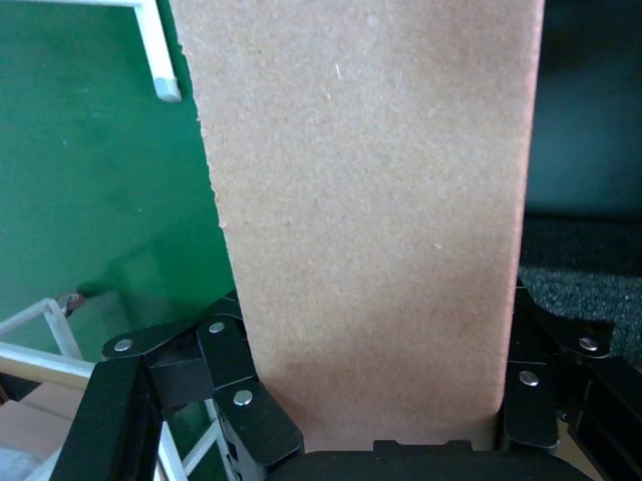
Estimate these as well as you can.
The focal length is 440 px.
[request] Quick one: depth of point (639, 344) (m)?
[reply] From where the picture was taken, point (639, 344) is about 0.273 meters away.
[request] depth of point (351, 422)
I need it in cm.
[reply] Looking through the camera, point (351, 422) is about 10.3 centimeters away.
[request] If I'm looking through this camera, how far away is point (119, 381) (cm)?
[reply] Point (119, 381) appears at a camera distance of 10.0 centimeters.
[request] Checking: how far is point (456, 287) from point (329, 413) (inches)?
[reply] The estimated distance from point (329, 413) to point (456, 287) is 1.7 inches.
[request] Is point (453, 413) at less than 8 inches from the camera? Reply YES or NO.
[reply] YES
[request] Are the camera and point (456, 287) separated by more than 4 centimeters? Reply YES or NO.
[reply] YES
